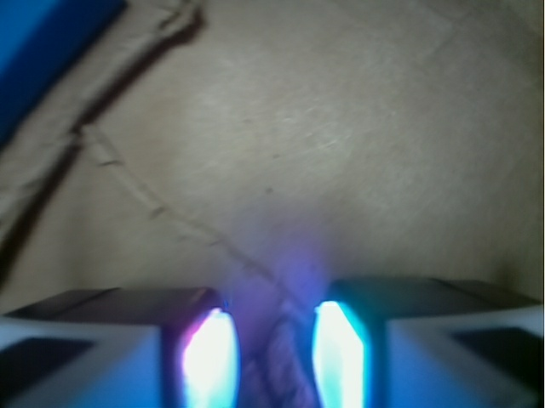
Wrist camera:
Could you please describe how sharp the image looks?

The image is blurry and soft, with little fine detail visible.

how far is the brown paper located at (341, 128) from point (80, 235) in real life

About 6.8 centimetres apart.

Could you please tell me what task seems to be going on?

The task isn't clear, as the gripper is simply over a creased brown surface with nothing evident in its grasp.

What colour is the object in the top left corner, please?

Bright blue.

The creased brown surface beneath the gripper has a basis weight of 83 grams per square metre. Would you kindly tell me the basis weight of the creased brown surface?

The creased brown surface has a basis weight of 83 grams per square metre.

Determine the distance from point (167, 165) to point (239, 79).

Estimated: 2.6 centimetres.

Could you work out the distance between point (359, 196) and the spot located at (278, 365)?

roughly 4.4 centimetres

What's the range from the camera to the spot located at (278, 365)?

The spot located at (278, 365) sits about 6.6 centimetres away.

